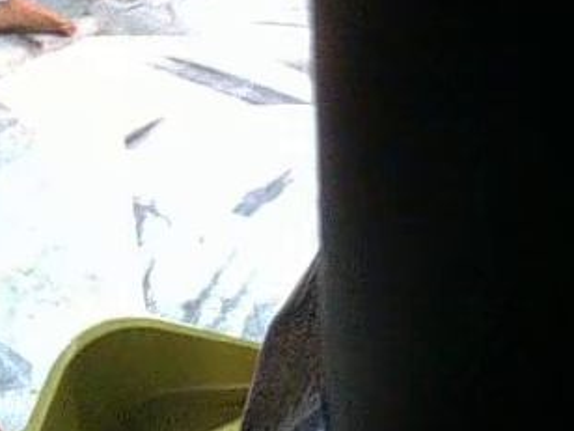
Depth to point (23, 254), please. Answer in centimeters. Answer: 118 cm.
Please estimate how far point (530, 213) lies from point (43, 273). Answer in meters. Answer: 1.15 m.
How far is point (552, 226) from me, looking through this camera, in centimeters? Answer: 6 cm.
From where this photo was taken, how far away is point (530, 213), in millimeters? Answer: 64 mm.
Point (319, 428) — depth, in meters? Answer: 0.08 m.
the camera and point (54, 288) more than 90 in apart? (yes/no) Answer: No.
